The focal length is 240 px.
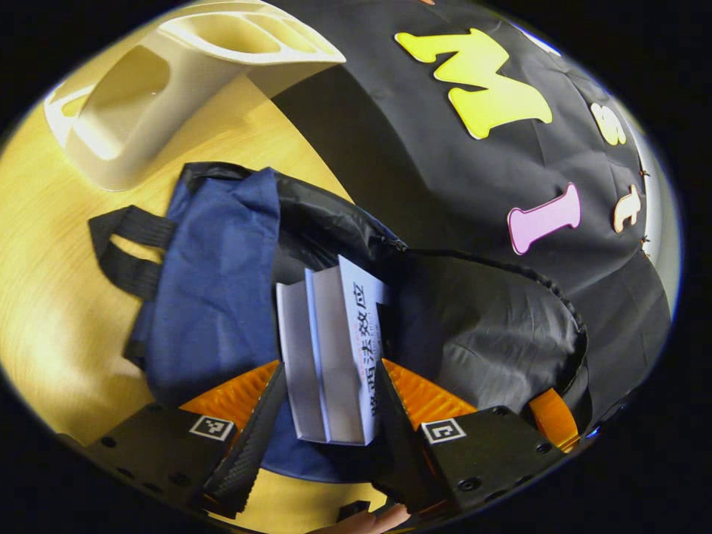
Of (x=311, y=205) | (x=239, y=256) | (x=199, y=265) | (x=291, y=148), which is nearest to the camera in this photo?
(x=199, y=265)

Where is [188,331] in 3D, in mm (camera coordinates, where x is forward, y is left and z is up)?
(113, 102, -45)

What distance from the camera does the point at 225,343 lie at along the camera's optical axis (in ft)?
0.436

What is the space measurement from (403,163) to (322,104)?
0.730ft

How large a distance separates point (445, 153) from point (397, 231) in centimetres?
25.1

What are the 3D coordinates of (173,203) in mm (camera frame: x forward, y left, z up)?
(119, 122, 51)

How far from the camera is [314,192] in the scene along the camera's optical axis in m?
0.214

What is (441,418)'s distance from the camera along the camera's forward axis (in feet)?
0.243

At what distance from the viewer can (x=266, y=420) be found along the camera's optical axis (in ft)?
0.271

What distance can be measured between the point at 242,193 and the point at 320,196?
76 mm

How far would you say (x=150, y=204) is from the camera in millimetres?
115

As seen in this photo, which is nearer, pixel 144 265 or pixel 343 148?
pixel 144 265

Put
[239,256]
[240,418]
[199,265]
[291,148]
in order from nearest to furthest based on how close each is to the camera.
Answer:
1. [240,418]
2. [199,265]
3. [239,256]
4. [291,148]

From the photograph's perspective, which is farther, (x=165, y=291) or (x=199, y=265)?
(x=199, y=265)

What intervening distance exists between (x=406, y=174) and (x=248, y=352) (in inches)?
18.99

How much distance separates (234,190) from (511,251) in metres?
0.658

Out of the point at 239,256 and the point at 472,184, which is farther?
the point at 472,184

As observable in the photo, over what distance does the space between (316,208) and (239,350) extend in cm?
15.4

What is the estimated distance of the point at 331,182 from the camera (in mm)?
472

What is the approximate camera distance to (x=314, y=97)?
13.68 inches

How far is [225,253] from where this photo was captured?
0.152 meters

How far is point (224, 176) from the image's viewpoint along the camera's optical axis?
160mm

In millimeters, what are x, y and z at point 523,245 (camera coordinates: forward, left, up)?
(528, -465, 70)
